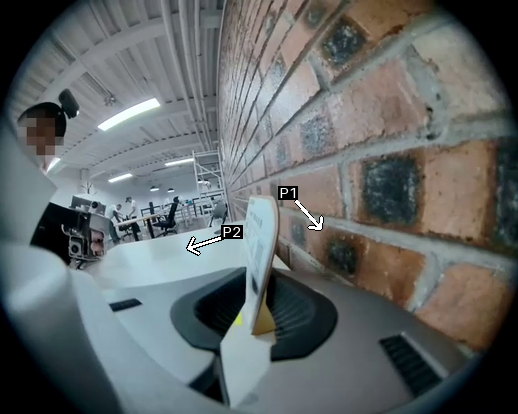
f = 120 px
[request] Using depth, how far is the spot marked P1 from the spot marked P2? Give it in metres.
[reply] 0.343 m or so.
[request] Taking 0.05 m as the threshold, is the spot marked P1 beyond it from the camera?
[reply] yes
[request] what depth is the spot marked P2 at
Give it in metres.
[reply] Looks like 0.312 m.
